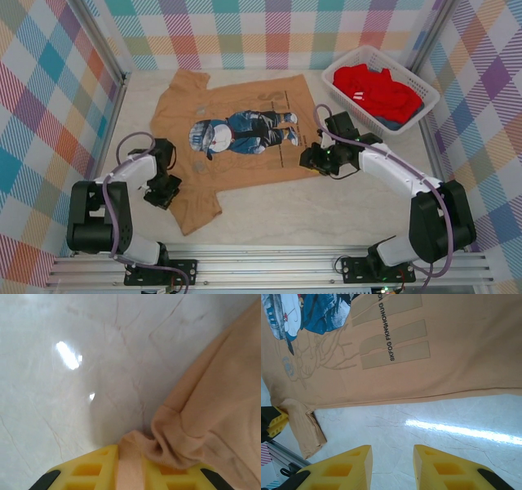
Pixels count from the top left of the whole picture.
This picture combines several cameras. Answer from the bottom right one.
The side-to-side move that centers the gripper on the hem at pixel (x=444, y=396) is 5.5 cm right.
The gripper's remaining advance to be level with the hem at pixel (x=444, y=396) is 7.9 cm.
